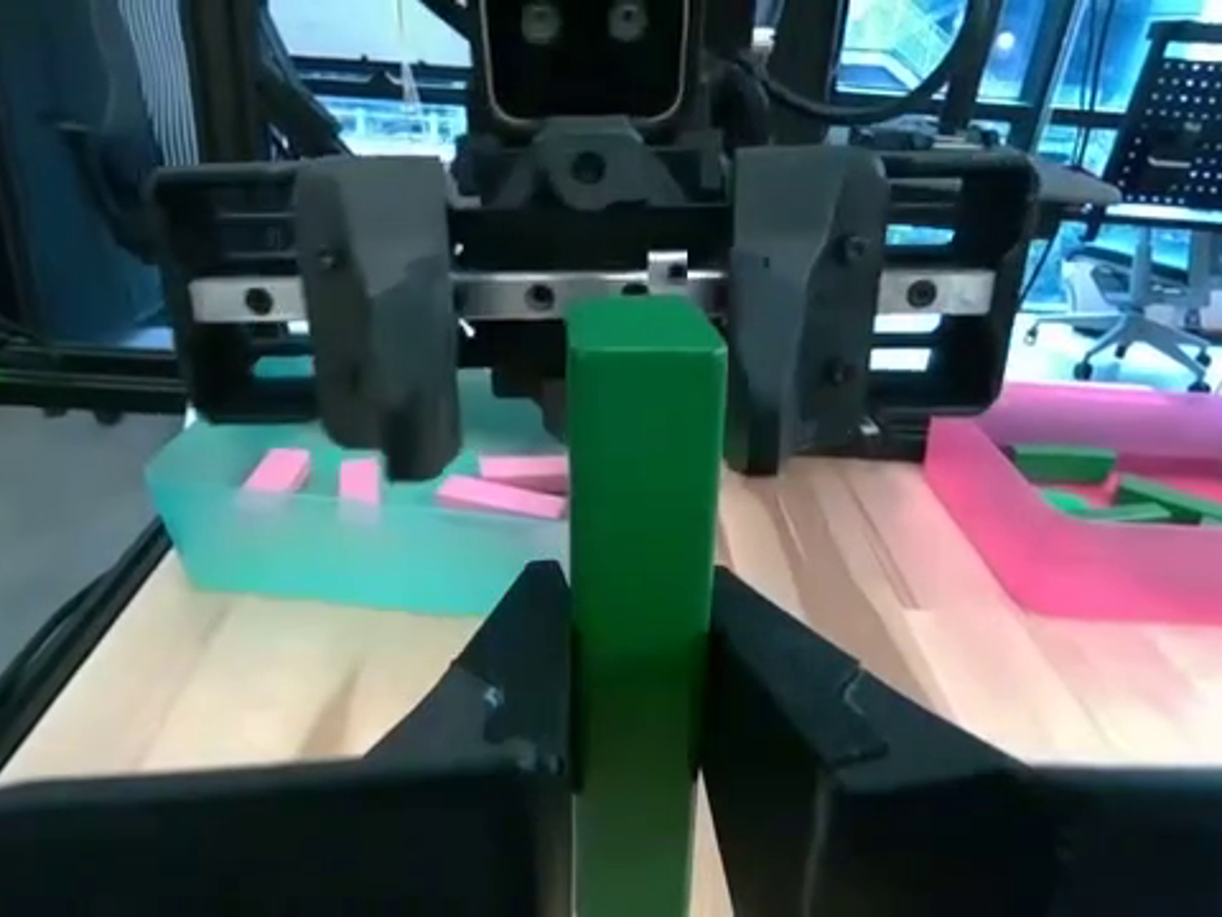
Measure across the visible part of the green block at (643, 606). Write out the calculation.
Physical span ~ 1.3 cm
Edges: (574, 606), (709, 606)
Span in the image = 709 - 574 = 135 px
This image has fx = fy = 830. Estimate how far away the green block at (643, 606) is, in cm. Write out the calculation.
Depth = focal length * physical span / span in the image = 830 * 1.3 / 135 = 8.0 cm
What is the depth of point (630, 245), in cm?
17.4
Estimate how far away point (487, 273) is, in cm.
17.1
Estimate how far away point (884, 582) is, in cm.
47.4
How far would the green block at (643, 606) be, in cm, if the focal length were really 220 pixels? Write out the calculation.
Depth = focal length * physical span / span in the image = 220 * 1.3 / 135 = 2.1 cm
